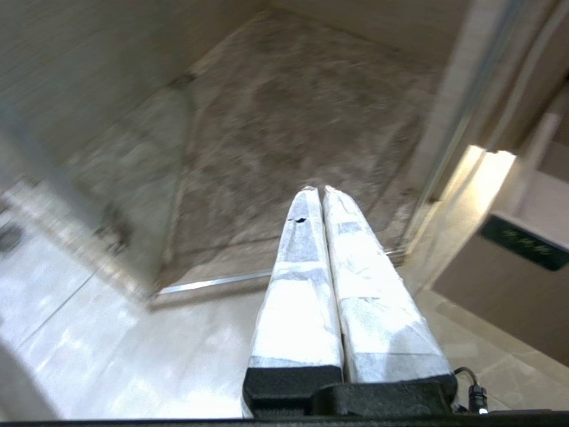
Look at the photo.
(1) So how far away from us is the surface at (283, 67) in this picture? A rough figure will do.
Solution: I'd estimate 131 cm.
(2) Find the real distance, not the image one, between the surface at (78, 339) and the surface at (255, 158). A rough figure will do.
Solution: I'd say 60 cm.
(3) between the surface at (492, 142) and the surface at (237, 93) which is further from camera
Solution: The surface at (237, 93), it's more distant.
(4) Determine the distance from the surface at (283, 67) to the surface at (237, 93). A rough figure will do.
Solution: 20 cm
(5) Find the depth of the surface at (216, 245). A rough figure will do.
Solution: Maybe 92 cm.
